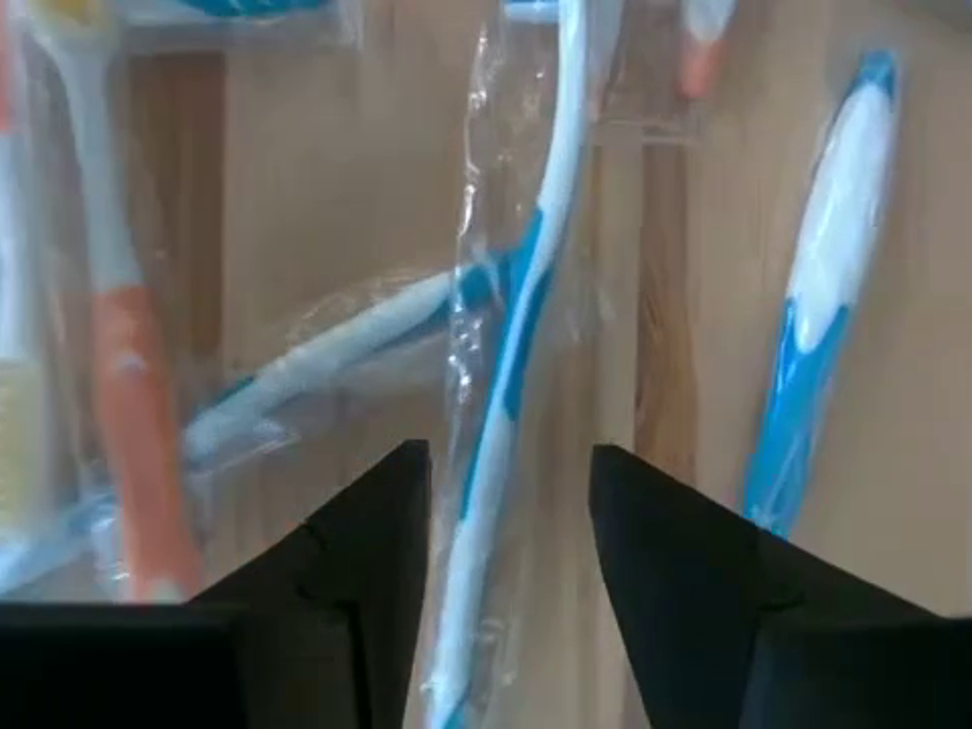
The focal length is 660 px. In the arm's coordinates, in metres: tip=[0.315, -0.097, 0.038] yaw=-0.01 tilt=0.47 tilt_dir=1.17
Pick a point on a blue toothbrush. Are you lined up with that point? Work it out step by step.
Blue toothbrush: pixel (513, 347)
Going straight down, the gripper lands at: (479, 473)
Error right in the picture ~ 0.006 m
Error up in the picture ~ 0.026 m
Picture right, in the arm's axes = (cos(yaw), sin(yaw)) = (cos(-0.01), sin(-0.01)) = (1.000, -0.010)
Picture up, in the arm's axes = (-sin(yaw), cos(yaw)) = (0.010, 1.000)
Move = error right * picture right + error up * picture up = 0.006 * (1.000, -0.010) + 0.026 * (0.010, 1.000) = (0.006, 0.026) m
Target = tip + move = (0.315, -0.097) + (0.006, 0.026) = (0.321, -0.071) m
Length of the move = sqrt(0.006**2 + 0.026**2) = 0.027 m
Lined up (within 0.02 m)? 0.027 >= 0.02, so no
